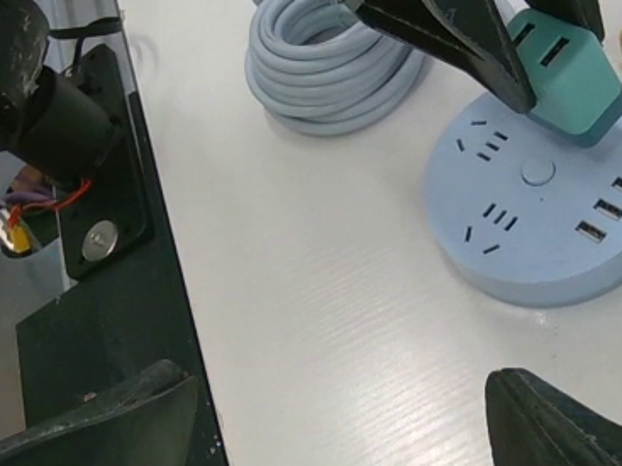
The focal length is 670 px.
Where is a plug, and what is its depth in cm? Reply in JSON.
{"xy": [565, 77], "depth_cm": 23.7}
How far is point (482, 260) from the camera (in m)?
0.290
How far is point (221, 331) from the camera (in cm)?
37.9
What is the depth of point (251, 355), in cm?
36.3
